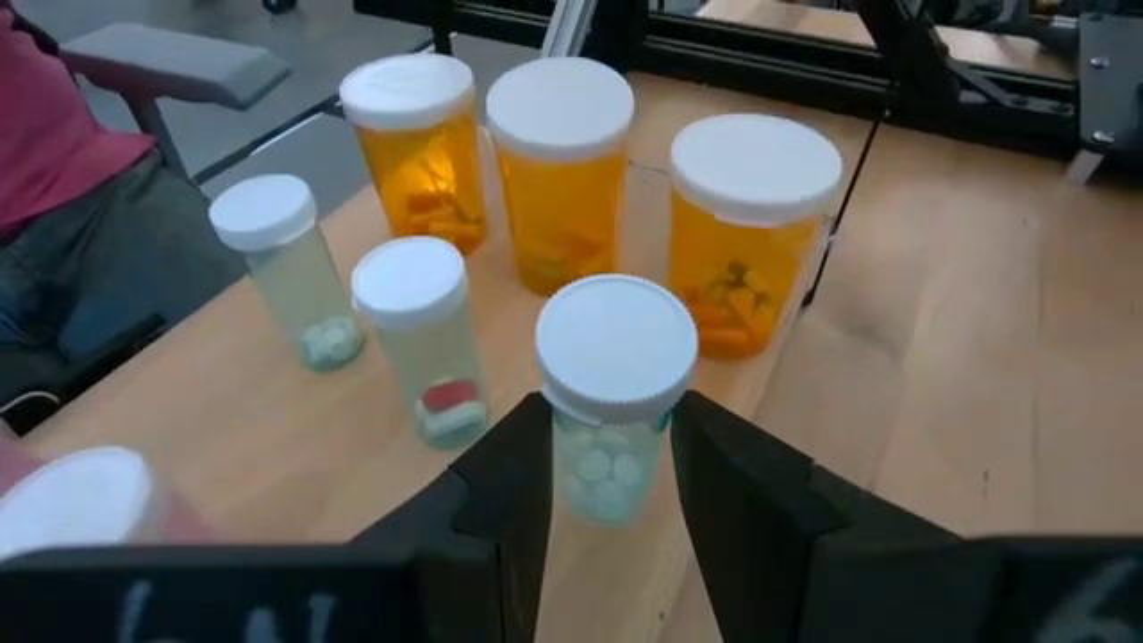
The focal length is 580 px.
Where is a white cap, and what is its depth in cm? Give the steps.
Position in the image: (617, 336)
Endpoints: (536, 350), (697, 350)
Size in pixels = 697 - 536 = 161 px
Actual size ~ 2.6 cm
Depth = focal length * actual size / size in pixels = 580 * 2.6 / 161 = 9.4 cm
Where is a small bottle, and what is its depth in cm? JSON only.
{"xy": [263, 213], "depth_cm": 15.5}
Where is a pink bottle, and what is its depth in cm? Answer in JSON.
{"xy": [93, 499], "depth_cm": 9.7}
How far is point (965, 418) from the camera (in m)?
0.225
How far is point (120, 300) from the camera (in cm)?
53.4
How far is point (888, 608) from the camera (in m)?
0.050
